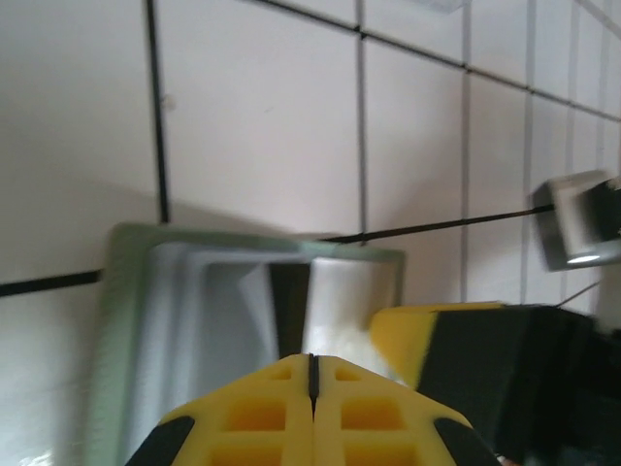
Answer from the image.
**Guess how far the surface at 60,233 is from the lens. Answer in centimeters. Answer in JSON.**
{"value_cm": 11.3}

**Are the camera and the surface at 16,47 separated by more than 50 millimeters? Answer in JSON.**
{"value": true}

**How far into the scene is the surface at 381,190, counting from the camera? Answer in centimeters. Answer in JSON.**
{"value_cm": 20.2}

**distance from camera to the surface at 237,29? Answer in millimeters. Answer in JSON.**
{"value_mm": 144}

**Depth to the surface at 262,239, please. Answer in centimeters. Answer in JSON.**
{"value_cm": 15.7}

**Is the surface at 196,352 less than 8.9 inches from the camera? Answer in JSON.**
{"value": true}

